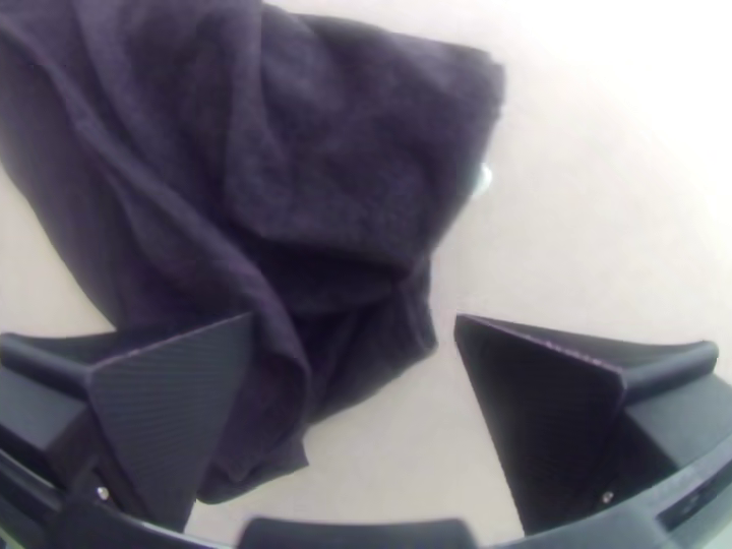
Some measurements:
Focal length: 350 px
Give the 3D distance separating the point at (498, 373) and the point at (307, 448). 14.4cm
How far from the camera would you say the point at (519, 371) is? 7.6cm
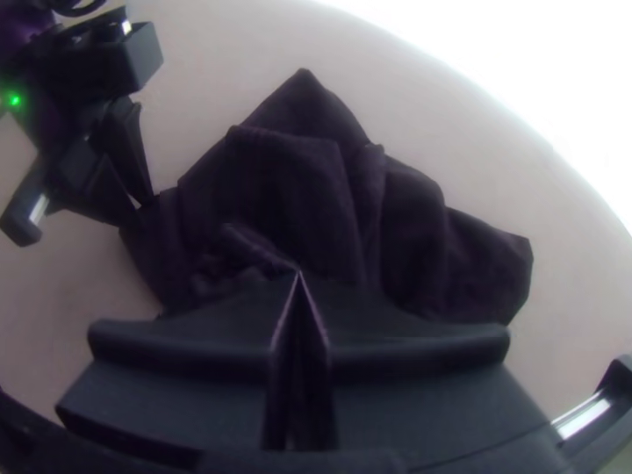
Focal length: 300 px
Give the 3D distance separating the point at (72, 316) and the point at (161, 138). 19.1cm
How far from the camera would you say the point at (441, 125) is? 27.2cm
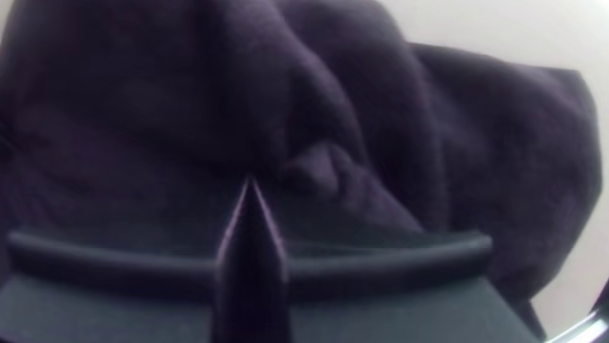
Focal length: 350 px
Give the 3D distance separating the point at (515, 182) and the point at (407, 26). 8.7cm
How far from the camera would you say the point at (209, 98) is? 11.0cm
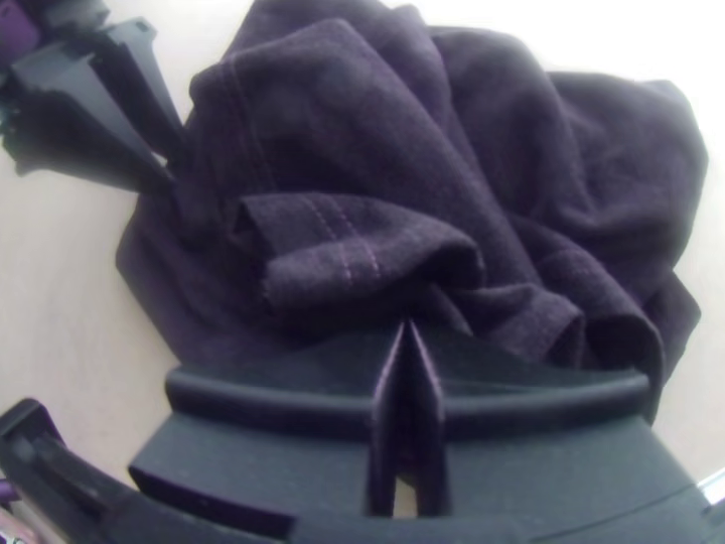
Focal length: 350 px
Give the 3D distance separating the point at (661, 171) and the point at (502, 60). 8.1cm
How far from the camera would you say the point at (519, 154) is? 11.4cm
